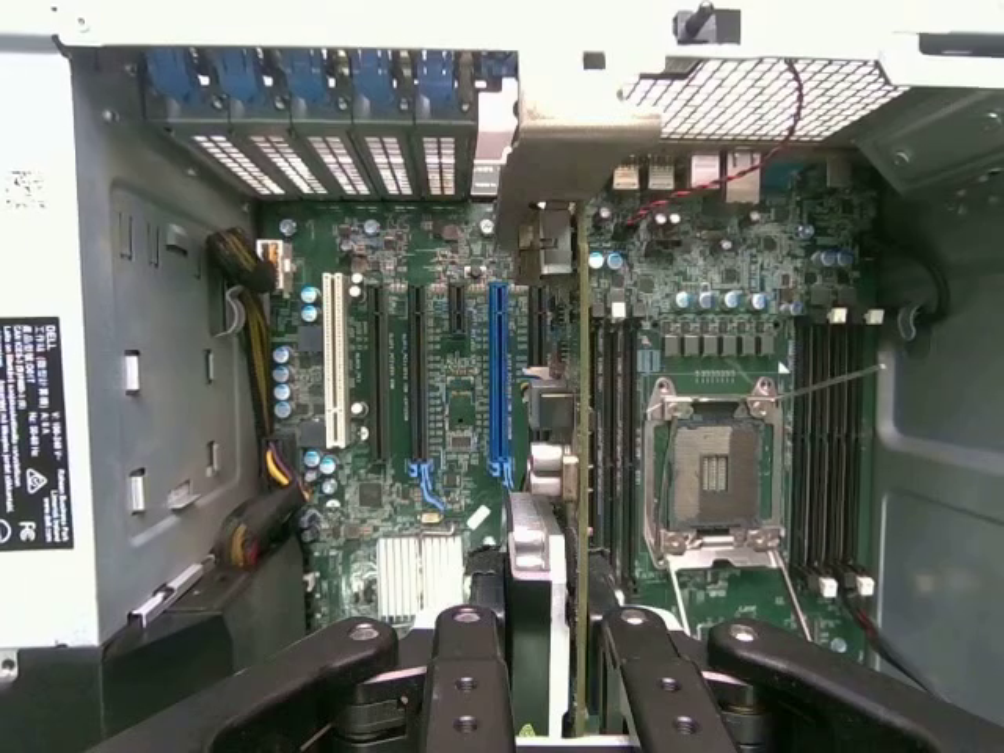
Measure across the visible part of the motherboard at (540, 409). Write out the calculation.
Real size ≈ 31.7 cm
Endpoints: (273, 407), (871, 412)
Apparent size = √((871 − 273)² + (412 − 407)²) = 598 px
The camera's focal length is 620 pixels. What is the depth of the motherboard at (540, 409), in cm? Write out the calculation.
Distance = focal length × real size / apparent size = 620 × 31.7 / 598 = 32.9 cm
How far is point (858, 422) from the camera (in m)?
0.332
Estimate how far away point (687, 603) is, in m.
0.335
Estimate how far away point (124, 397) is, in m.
0.190
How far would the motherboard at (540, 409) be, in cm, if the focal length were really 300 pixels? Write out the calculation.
Distance = focal length × real size / apparent size = 300 × 31.7 / 598 = 15.9 cm
